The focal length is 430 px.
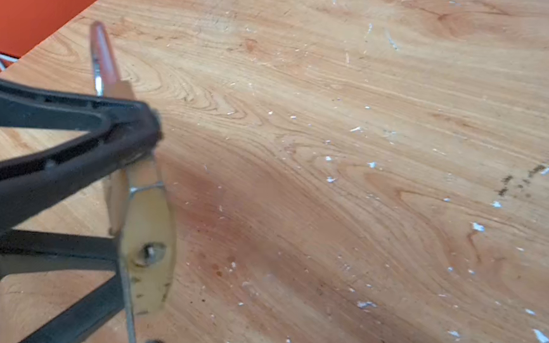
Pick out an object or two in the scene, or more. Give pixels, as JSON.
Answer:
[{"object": "key", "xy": [131, 327]}]

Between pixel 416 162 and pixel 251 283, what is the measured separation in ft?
0.425

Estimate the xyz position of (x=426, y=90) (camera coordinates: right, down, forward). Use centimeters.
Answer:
(10.3, -5.7, 35.4)

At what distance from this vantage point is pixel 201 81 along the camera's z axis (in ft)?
1.314

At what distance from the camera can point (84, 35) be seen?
0.500 metres

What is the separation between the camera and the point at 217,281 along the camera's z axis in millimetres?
271

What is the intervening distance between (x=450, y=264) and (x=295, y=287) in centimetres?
7.9

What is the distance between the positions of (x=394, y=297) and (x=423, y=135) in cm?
11.4

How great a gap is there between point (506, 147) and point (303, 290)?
15.1 centimetres

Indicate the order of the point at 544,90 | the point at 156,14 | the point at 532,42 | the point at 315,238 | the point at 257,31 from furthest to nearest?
the point at 156,14 > the point at 257,31 > the point at 532,42 > the point at 544,90 > the point at 315,238

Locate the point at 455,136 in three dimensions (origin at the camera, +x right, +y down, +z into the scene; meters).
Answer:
(0.109, -0.024, 0.323)

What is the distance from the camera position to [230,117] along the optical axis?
14.26 inches

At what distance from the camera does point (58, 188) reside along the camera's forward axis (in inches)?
3.57

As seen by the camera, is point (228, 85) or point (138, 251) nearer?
point (138, 251)

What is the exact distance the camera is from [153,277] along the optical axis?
0.409ft

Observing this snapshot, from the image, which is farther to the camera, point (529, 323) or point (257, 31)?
point (257, 31)

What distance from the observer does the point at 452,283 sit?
0.263 meters

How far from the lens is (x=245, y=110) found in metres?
0.366
